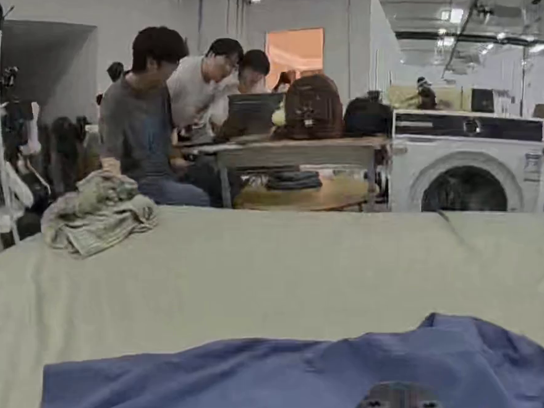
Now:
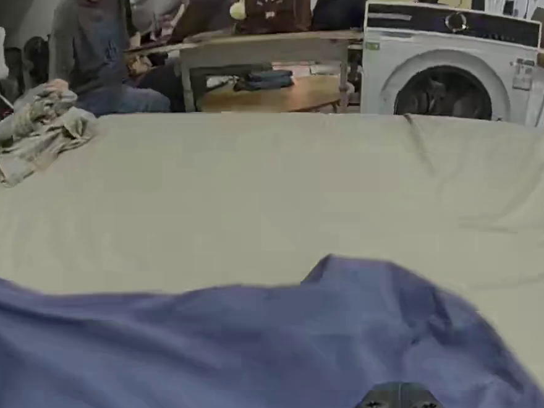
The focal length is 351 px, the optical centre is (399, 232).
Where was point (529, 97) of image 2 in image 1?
[538, 187]
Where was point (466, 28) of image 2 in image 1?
[480, 130]
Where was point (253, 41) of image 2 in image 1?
[291, 145]
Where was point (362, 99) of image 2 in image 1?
[391, 199]
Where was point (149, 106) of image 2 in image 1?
[192, 199]
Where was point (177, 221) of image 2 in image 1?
[278, 297]
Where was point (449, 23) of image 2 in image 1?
[465, 127]
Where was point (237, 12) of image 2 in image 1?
[278, 119]
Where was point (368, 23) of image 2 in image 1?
[396, 130]
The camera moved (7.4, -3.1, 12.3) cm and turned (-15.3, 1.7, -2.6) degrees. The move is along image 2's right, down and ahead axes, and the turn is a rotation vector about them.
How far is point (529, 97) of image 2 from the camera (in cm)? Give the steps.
Match in image 1: (538, 187)
Lens distortion: too large to triangulate
Depth ≈ 109.7 cm
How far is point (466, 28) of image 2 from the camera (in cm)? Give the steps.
Match in image 1: (480, 130)
Lens distortion: too large to triangulate
Depth ≈ 97.4 cm
